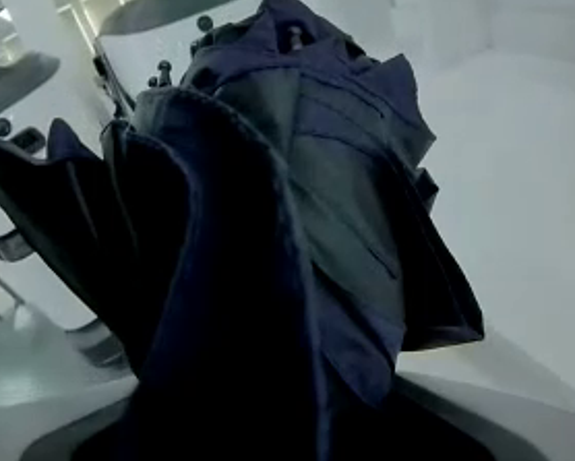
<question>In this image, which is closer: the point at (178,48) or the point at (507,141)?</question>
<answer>the point at (507,141)</answer>
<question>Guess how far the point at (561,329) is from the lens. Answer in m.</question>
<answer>roughly 0.154m</answer>
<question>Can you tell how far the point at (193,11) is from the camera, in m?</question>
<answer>roughly 0.783m</answer>
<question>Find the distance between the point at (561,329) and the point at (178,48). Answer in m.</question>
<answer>roughly 1.026m</answer>
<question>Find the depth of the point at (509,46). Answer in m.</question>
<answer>roughly 0.492m</answer>
